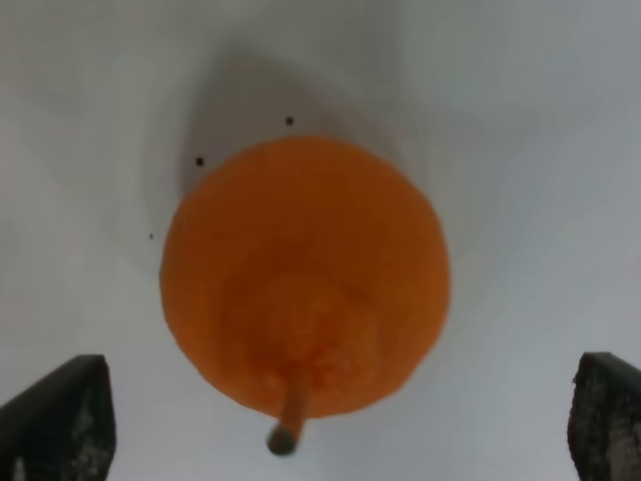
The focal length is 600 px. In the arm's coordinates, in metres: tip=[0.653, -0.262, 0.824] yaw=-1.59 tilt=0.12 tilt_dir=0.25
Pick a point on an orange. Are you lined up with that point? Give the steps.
Orange: pixel (305, 276)
Where the gripper would land: (341, 358)
Error right in the image ≈ -0.008 m
Error up in the image ≈ 0.017 m
Image right, in the arm's axes = (cos(yaw), sin(yaw)) = (cos(-1.59), sin(-1.59)) = (-0.019, -1.000)
Image up, in the arm's axes = (-sin(yaw), cos(yaw)) = (1.000, -0.019)
Move = error right × image right + error up × image up = -0.008 × (-0.019, -1.000) + 0.017 × (1.000, -0.019) = (0.017, 0.008) m
Goal = tip + move = (0.653, -0.262) + (0.017, 0.008) = (0.670, -0.254) m
Length of the move = √(0.017² + 0.008²) = 0.019 m
Lined up (within 0.02 m)? 0.019 < 0.02, so yes
